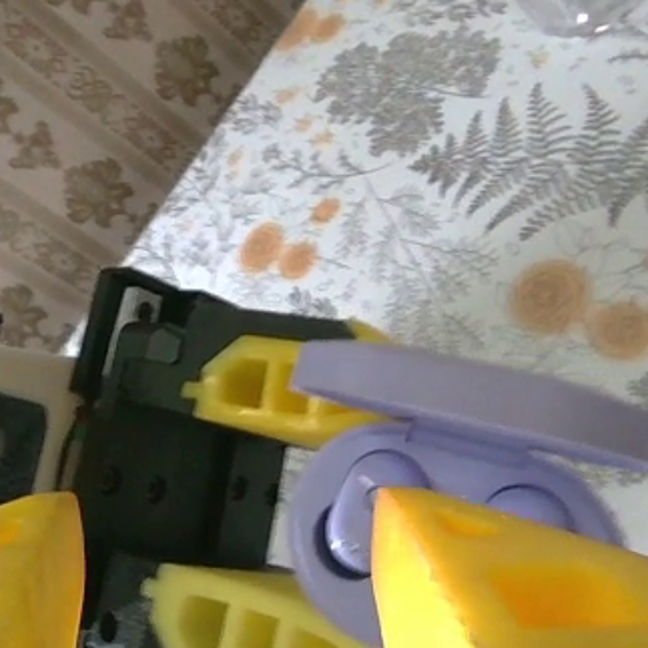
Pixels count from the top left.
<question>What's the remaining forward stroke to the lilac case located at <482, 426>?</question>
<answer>2.0 centimeters</answer>
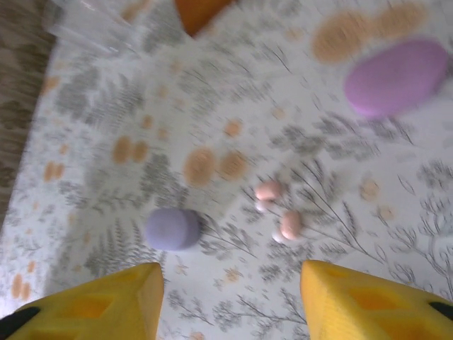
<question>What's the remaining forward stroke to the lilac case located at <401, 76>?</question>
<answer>10.9 centimeters</answer>
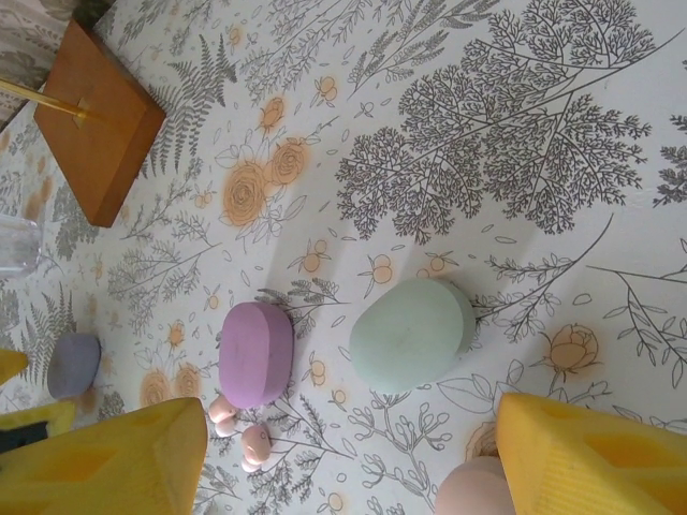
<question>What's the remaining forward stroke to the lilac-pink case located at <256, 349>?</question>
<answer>11.7 centimeters</answer>
